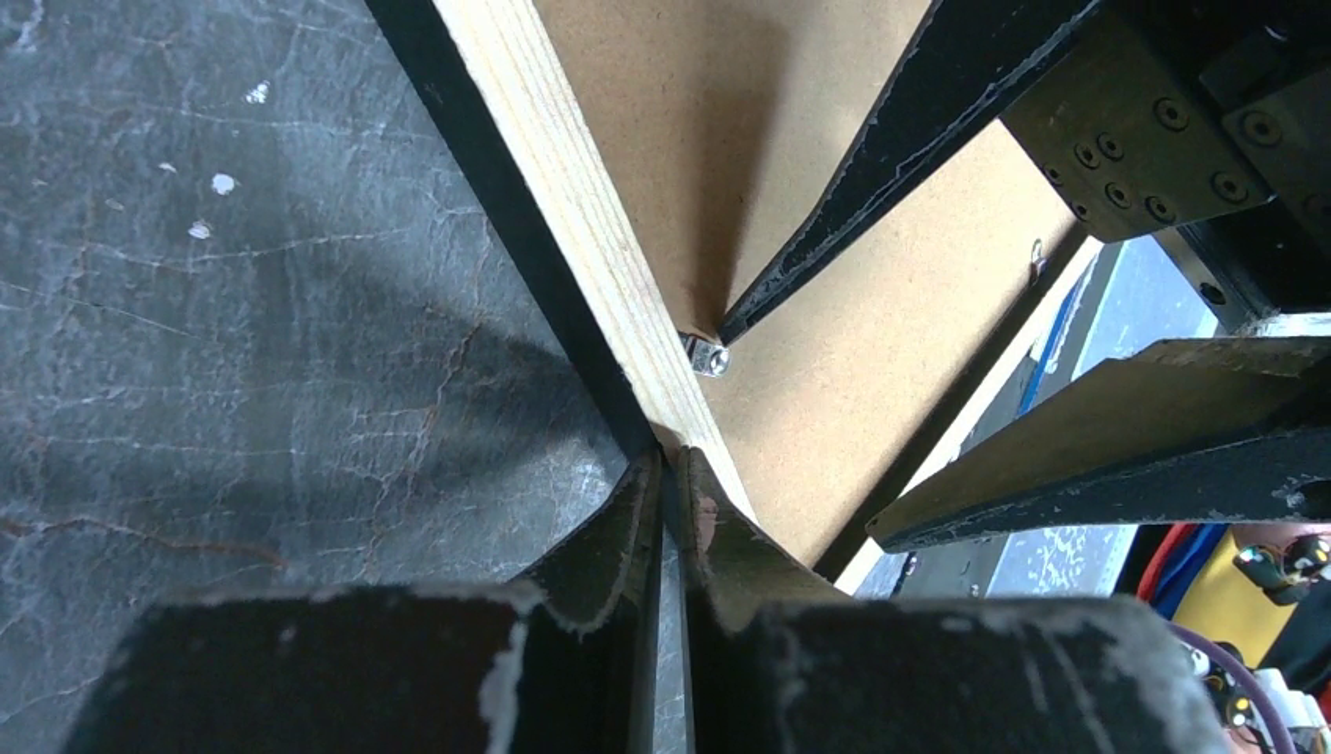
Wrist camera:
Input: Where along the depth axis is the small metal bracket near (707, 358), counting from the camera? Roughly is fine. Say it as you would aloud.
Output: Sixteen centimetres
